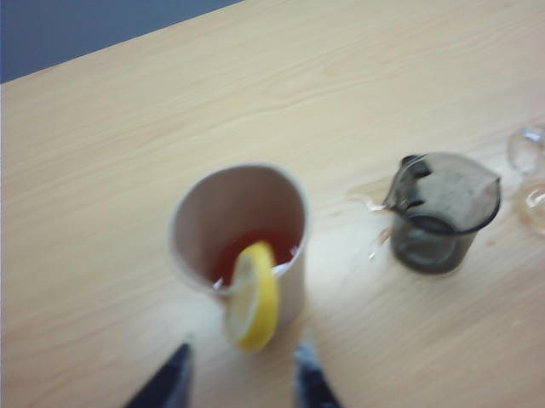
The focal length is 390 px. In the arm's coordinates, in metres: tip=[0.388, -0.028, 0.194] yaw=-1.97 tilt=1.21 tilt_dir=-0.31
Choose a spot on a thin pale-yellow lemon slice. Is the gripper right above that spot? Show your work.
Thin pale-yellow lemon slice: at (253, 296)
Where the gripper would land: below the image
Gap right in the image ≈ -0.013 m
Gap up in the image ≈ 0.040 m
Image right, in the arm's axes = (cos(yaw), sin(yaw)) = (cos(-1.97), sin(-1.97)) = (-0.389, -0.921)
Image up, in the arm's axes = (-sin(yaw), cos(yaw)) = (0.921, -0.389)
Move = gap right * image right + gap up * image up = -0.013 * (-0.389, -0.921) + 0.040 * (0.921, -0.389) = (0.042, -0.004) m
Target = tip + move = (0.388, -0.028) + (0.042, -0.004) = (0.430, -0.032) m
Distance to move = sqrt(0.042^2 + (-0.004)^2) = 0.042 m
Lined up (within 0.02 m)? 0.042 >= 0.02, so no
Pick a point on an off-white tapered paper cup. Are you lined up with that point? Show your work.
Off-white tapered paper cup: at (243, 234)
Where the gripper would land: below the image
Gap right in the image ≈ -0.039 m
Gap up in the image ≈ 0.116 m
Image right, in the arm's axes = (cos(yaw), sin(yaw)) = (cos(-1.97), sin(-1.97)) = (-0.389, -0.921)
Image up, in the arm's axes = (-sin(yaw), cos(yaw)) = (0.921, -0.389)
Move = gap right * image right + gap up * image up = -0.039 * (-0.389, -0.921) + 0.116 * (0.921, -0.389) = (0.122, -0.009) m
Target = tip + move = (0.388, -0.028) + (0.122, -0.009) = (0.510, -0.037) m
Distance to move = sqrt(0.122^2 + (-0.009)^2) = 0.122 m
Lined up (within 0.02 m)? 0.122 >= 0.02, so no
